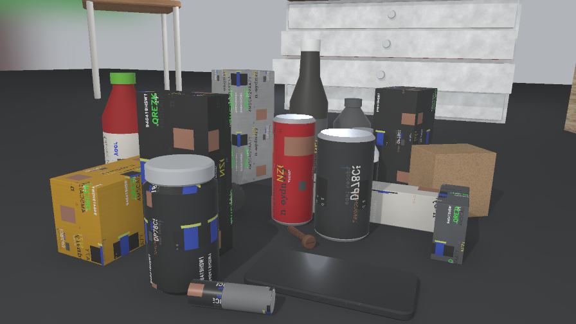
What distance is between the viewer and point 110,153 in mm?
536

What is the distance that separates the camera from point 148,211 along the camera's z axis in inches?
14.03

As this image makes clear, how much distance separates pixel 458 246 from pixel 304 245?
15.9 centimetres

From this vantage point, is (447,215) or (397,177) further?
(397,177)

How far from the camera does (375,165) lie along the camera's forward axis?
0.597 metres

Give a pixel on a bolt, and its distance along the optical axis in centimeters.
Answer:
[305,240], 46.1 centimeters

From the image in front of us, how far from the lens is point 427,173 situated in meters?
0.559

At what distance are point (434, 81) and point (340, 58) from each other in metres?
0.395

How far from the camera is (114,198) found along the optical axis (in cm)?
42.2

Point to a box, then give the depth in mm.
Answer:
[249, 121], 684 mm

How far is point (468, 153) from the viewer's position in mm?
550

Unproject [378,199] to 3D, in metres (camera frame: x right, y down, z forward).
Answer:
(0.114, 0.047, 0.537)

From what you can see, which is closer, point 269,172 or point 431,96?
point 431,96

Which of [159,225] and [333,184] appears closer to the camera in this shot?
[159,225]

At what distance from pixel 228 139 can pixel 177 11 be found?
6.010 ft

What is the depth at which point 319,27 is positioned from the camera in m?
1.595

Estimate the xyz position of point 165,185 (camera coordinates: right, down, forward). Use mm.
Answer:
(-100, 19, 346)

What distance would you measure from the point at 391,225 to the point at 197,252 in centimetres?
27.3

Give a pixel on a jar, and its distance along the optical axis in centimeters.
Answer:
[180, 221], 35.0 centimeters

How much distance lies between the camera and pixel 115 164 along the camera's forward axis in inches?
19.23
